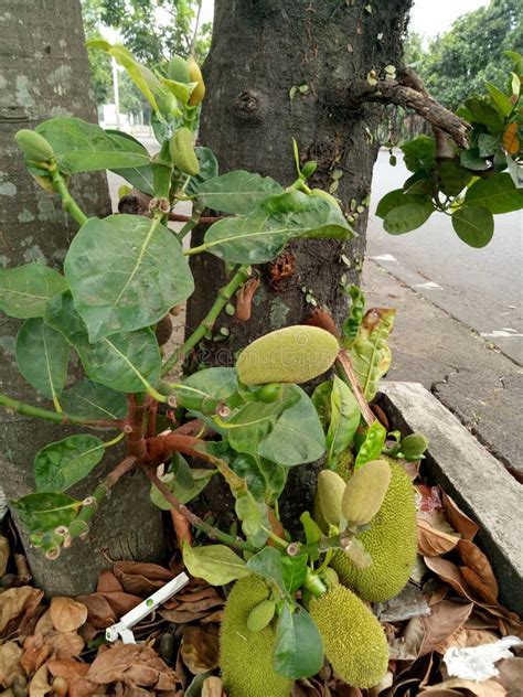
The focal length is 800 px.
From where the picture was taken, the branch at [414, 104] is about 113 centimetres away.
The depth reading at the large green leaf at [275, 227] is 96 centimetres.
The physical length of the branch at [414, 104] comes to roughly 17 centimetres.
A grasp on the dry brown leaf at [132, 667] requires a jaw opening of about 7 centimetres.
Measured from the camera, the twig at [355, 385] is 136 centimetres away.
